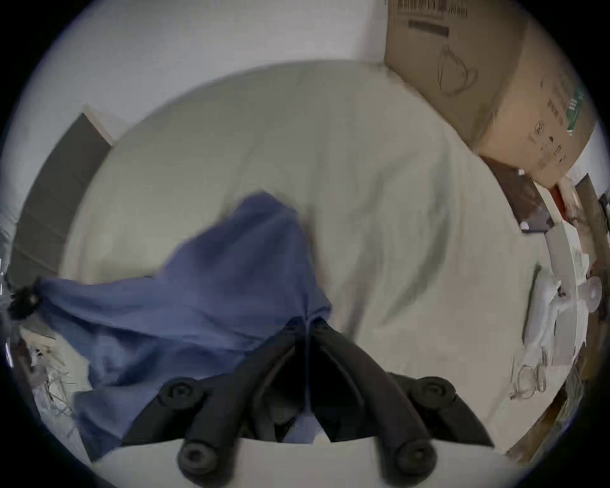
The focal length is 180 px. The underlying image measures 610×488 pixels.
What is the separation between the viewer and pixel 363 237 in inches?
6.24

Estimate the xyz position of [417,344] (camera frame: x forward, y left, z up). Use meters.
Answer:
(0.118, -0.095, -0.085)

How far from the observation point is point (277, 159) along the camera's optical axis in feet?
0.682

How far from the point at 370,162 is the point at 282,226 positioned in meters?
0.129

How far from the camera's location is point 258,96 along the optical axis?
1.023 ft

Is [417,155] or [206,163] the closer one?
[417,155]

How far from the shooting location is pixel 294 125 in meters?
0.236

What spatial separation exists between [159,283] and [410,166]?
1.091 feet

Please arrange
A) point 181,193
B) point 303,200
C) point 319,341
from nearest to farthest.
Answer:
1. point 319,341
2. point 303,200
3. point 181,193

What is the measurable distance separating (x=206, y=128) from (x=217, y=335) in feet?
1.213

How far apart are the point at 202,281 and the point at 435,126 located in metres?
0.425

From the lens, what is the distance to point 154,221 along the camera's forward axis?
20.3 centimetres

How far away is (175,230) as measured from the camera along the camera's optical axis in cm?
18.9

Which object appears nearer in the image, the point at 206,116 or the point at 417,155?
the point at 417,155

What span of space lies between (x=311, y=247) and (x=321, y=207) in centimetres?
4.2

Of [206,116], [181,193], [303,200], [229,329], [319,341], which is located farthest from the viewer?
[206,116]

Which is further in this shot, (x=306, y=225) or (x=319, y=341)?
(x=306, y=225)

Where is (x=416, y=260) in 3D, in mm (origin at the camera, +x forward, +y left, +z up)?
(145, -101, -15)

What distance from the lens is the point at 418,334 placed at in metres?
0.121

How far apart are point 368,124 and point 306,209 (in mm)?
182

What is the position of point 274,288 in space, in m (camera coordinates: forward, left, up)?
(0.153, 0.027, -0.039)

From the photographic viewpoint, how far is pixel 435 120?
0.232 m

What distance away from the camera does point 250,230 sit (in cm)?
17.3
